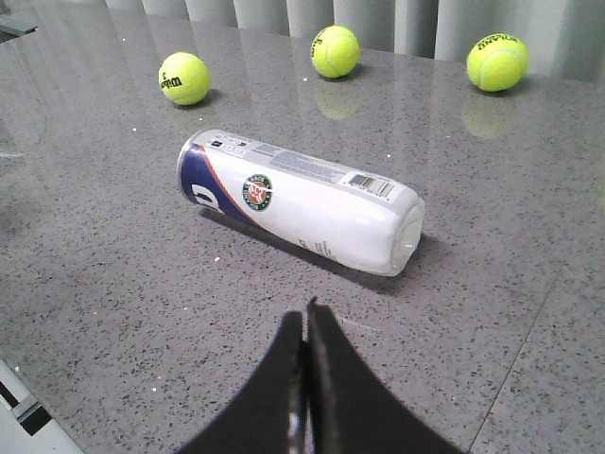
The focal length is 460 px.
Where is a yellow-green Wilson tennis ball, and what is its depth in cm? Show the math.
Location: (335, 47)
Opposite edges: (316, 69), (353, 33)
Apparent span = √((353 − 316)² + (69 − 33)²) = 52 px
True span ≈ 6.4 cm
Depth = focal length × true span ÷ apparent span = 460 × 6.4 ÷ 52 = 56.6 cm
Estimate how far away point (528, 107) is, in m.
0.50
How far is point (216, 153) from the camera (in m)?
0.38
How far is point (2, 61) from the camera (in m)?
0.89
